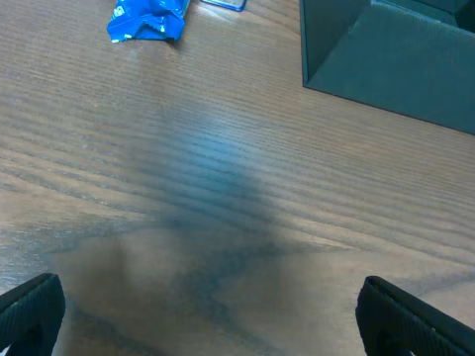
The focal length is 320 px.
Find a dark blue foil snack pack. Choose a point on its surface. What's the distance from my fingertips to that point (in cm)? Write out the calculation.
Where the fingertips would meet: at (204, 292), depth ≈ 9.5 cm
Dark blue foil snack pack: at (144, 19), depth ≈ 22.9 cm
Forward = object depth - fingertip depth = 22.9 - 9.5 = 13.4 cm
Right of the fingertips ≈ -4.4 cm
Down from the fingertips ≈ -14.8 cm
Distance = √(forward² + right² + down²) = √(13.4² + (-4.4)² + (-14.8)²) = 20.4 cm
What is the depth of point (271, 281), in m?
0.183
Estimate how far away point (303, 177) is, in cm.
21.9
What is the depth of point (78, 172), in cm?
18.3
